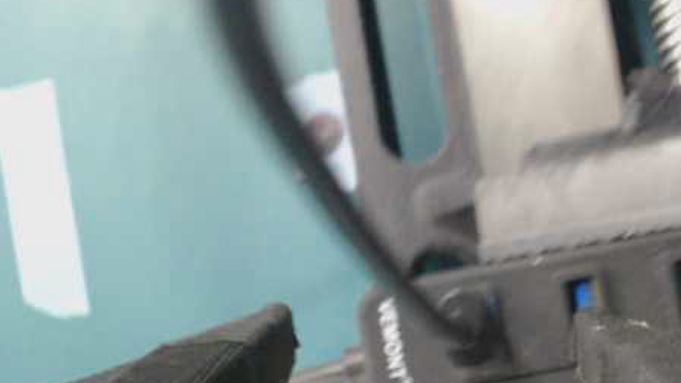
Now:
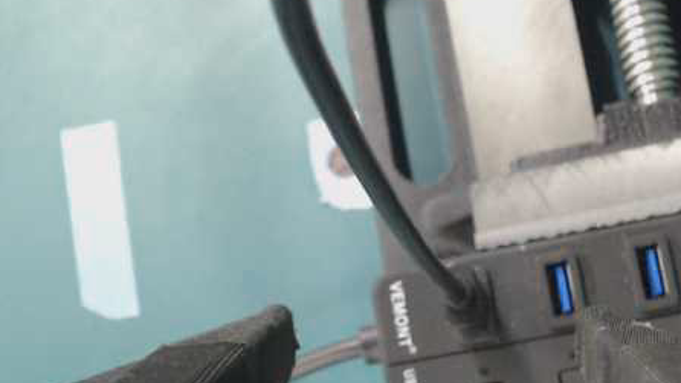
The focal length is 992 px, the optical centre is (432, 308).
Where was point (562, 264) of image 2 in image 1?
[585, 281]
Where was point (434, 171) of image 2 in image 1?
[428, 145]
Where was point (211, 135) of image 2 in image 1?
[166, 99]
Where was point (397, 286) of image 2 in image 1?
[387, 306]
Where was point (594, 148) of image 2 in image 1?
[623, 137]
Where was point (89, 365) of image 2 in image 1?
[35, 367]
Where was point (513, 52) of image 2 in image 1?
[523, 10]
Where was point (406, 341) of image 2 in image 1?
[399, 372]
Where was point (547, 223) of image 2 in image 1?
[566, 231]
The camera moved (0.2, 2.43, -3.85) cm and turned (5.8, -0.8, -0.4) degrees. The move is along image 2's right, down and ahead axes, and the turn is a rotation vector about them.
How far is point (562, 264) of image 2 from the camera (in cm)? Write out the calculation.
In image 1: (585, 281)
Lens distortion: small
Without the rotation = (585, 281) rotated by (-5.8, 0.8, 0.4) degrees = (599, 383)
Parallax in y = 383 − 264 = 119 px
Pixels from centre = 383 − 308 = 75 px
Depth = (focal length × move down − pixels from centre × move ahead) ÷ parallax = (992 × 2.43 − 75 × (-3.85)) ÷ 119 = (2410.56 − (-288.75)) ÷ 119 = 2699.31 ÷ 119 = 22.7 cm
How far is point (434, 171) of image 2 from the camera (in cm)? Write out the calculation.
In image 1: (428, 145)
Lens distortion: small
Without the rotation = (428, 145) rotated by (-5.8, 0.8, 0.4) degrees = (443, 247)
Parallax in y = 247 − 171 = 76 px
Pixels from centre = 247 − 308 = -61 px
Depth = (focal length × move down − pixels from centre × move ahead) ÷ parallax = (992 × 2.43 − (-61) × (-3.85)) ÷ 76 = (2410.56 − 234.85) ÷ 76 = 2175.71 ÷ 76 = 28.6 cm
